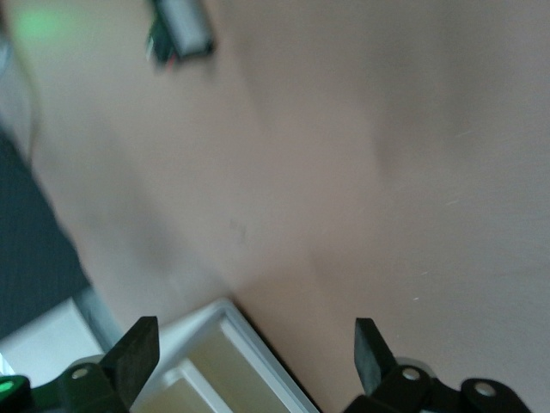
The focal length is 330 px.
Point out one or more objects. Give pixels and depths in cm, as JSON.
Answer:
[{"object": "cabinet", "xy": [201, 361], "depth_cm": 35.6}]

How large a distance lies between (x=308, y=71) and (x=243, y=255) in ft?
0.657

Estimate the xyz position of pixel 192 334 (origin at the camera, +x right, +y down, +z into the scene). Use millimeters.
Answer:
(-89, 131, 350)

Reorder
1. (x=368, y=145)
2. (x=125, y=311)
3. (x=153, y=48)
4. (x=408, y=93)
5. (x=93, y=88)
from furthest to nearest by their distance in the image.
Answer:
(x=125, y=311) > (x=93, y=88) > (x=153, y=48) > (x=368, y=145) > (x=408, y=93)

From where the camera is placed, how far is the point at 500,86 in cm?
16.4

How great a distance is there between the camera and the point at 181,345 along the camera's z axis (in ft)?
1.113

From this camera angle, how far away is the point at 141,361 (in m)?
0.132

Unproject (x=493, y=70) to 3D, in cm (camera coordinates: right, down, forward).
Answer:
(10.7, -6.9, 16.3)

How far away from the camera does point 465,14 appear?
0.160 m

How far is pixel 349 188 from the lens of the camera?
240 millimetres

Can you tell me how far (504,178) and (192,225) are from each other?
301 millimetres

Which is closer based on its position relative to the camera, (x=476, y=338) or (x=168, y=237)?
(x=476, y=338)

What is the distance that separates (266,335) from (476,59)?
1.121 feet

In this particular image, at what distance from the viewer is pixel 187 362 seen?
339mm

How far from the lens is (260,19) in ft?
0.727

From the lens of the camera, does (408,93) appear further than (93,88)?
No

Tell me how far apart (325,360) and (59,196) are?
53.2 cm

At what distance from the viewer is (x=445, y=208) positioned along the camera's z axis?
8.15 inches
